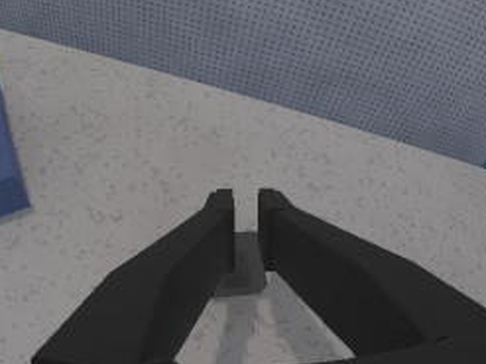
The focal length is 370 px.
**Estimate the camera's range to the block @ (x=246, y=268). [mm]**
189 mm

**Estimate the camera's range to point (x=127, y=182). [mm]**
222 mm

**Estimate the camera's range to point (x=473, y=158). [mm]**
507 mm

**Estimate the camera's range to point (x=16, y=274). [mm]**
174 mm

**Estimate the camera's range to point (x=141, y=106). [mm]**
257 mm

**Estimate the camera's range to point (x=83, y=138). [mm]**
232 mm

